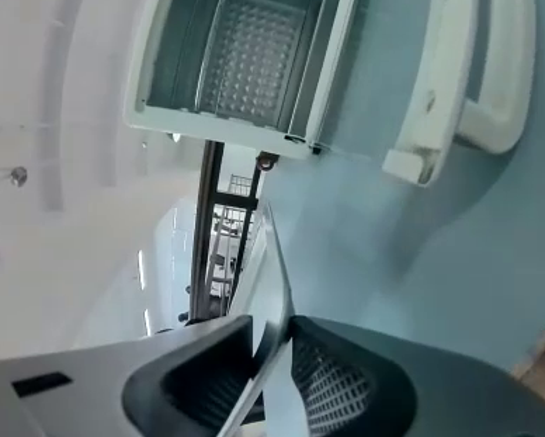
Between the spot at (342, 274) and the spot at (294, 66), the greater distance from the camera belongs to the spot at (294, 66).
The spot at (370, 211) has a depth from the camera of 17.8 cm.
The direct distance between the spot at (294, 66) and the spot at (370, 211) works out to 23.5 cm.
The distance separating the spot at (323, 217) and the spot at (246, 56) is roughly 24.1 cm.
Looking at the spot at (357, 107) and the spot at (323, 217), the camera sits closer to the spot at (357, 107).
